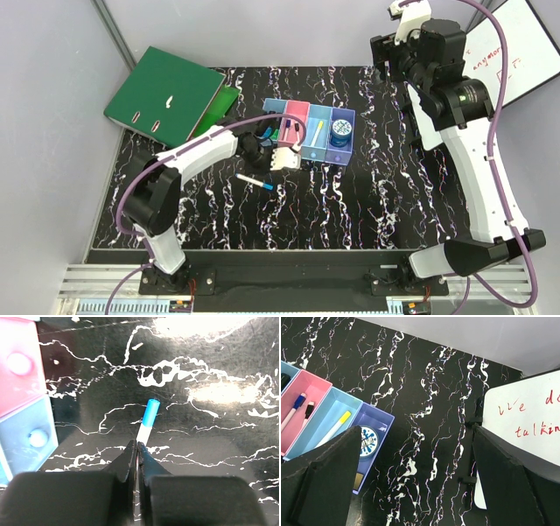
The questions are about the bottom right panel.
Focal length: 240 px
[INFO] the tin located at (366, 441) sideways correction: 99mm to the left.
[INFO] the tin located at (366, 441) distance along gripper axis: 163mm.
